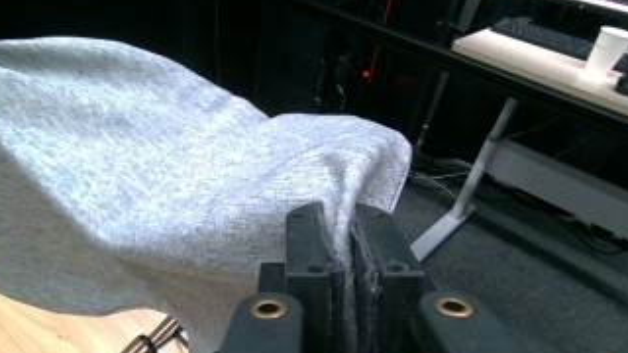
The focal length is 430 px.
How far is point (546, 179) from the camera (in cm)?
144.0
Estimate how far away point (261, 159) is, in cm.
18.4
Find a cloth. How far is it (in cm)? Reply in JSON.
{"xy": [128, 189], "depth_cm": 17.3}
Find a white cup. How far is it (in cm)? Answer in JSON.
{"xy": [607, 50], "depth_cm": 98.5}
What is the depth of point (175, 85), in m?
0.200
